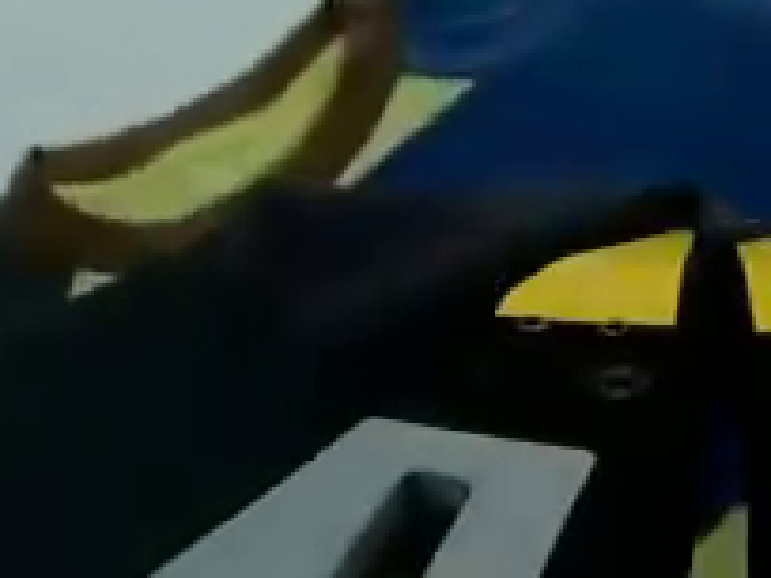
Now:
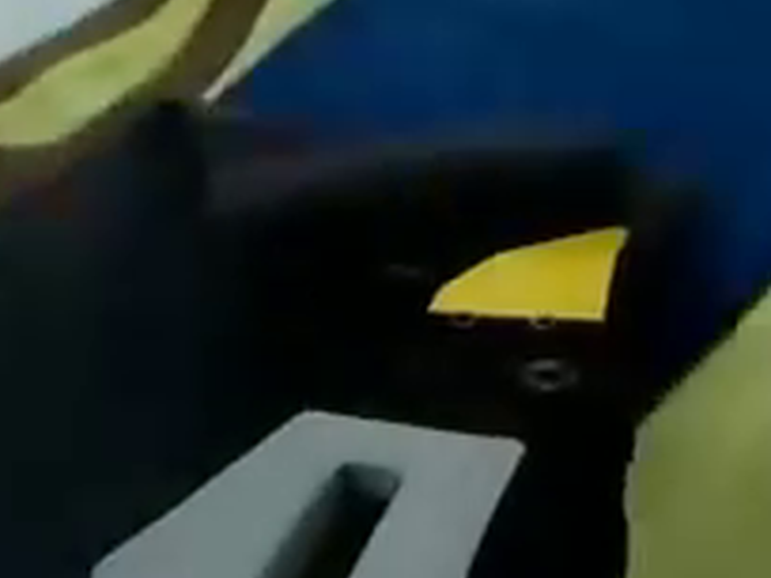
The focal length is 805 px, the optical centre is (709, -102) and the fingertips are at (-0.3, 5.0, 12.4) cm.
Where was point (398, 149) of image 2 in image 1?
[511, 226]
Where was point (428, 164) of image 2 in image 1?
[535, 233]
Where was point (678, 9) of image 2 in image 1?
out of view
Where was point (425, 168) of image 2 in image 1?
[532, 236]
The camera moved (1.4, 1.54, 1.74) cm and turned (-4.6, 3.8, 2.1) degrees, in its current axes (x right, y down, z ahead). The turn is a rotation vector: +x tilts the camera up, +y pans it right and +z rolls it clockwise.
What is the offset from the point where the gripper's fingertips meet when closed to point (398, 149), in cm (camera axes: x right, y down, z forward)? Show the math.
Match in image 1: (511, 226)
Lens distortion: too large to triangulate
Depth ~ 13.8 cm
Right of the camera ~ -5.9 cm
Down from the camera ~ 4.7 cm
Offset = (right, down, depth) - fingertips = (-5.9, 4.7, 13.8) - (-0.3, 5.0, 12.4) = (-5.6, -0.3, 1.4) cm
Between the fingers? no
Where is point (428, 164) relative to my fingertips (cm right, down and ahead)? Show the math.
Match in image 1: (535, 233)
Lens distortion: too large to triangulate
Depth ~ 13.6 cm
Right of the camera ~ -5.2 cm
Down from the camera ~ 4.9 cm
Offset = (right, down, depth) - fingertips = (-5.2, 4.9, 13.6) - (-0.3, 5.0, 12.4) = (-4.9, -0.1, 1.2) cm
Between the fingers? maybe
